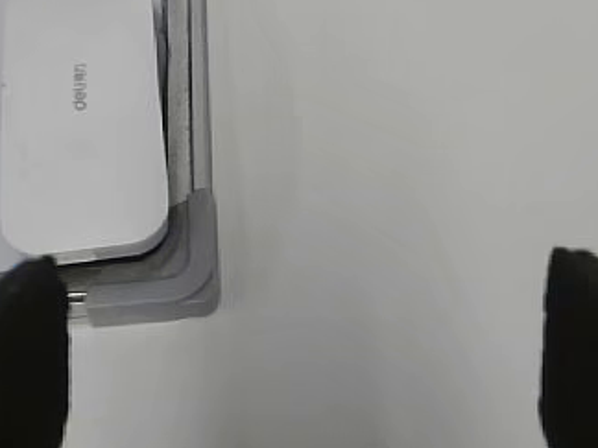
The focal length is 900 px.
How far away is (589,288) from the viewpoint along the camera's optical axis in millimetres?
108

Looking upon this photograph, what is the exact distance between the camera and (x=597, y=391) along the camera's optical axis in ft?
0.34

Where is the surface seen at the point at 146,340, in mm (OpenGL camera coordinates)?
(-56, -42, -340)

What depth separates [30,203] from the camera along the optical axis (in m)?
0.34

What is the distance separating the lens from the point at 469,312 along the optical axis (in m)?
0.35

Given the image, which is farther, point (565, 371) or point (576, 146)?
point (576, 146)

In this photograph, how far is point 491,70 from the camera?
1.344 ft

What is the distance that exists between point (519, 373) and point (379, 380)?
0.169ft

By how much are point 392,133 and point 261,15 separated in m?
0.09

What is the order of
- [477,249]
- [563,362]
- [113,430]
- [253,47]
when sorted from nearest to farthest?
[563,362], [113,430], [477,249], [253,47]

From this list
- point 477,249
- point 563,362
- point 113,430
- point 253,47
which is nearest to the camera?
point 563,362

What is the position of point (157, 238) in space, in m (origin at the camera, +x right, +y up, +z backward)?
(-0.052, -0.005, -0.335)

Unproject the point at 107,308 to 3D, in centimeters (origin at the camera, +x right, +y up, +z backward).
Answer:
(-6.9, -3.0, -33.2)

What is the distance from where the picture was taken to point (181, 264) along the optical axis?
0.34 metres

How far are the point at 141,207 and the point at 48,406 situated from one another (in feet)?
0.75

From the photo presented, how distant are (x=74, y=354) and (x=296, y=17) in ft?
0.61

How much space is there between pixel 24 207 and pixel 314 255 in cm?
11.1

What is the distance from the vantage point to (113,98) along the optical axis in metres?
0.37

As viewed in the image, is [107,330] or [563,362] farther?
[107,330]

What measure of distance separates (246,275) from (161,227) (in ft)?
0.13

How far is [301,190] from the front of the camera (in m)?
0.37

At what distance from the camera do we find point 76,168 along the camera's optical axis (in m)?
0.35

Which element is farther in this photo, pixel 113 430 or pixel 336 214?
pixel 336 214
